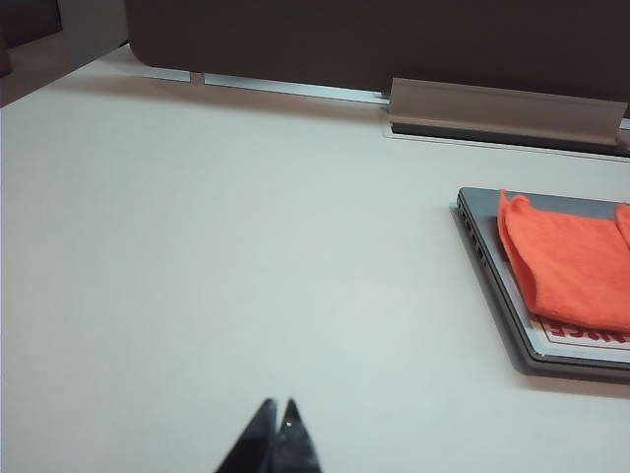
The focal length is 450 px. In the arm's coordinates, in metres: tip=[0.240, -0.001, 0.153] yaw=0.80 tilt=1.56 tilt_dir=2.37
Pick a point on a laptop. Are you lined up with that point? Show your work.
Laptop: pixel (552, 349)
Where the gripper would land, going straight down: below the picture
Offset right in the picture ≈ 0.162 m
Offset up in the picture ≈ 0.152 m
Picture right, in the arm's axes = (cos(yaw), sin(yaw)) = (cos(0.80), sin(0.80)) = (0.697, 0.717)
Picture up, in the arm's axes = (-sin(yaw), cos(yaw)) = (-0.717, 0.697)
Move = offset right × picture right + offset up × picture up = 0.162 × (0.697, 0.717) + 0.152 × (-0.717, 0.697) = (0.004, 0.222) m
New position = tip + move = (0.240, -0.001) + (0.004, 0.222) = (0.244, 0.221) m
Distance to move = √(0.004² + 0.222²) = 0.222 m
Lined up (within 0.02 m)? 0.222 ≥ 0.02, so no
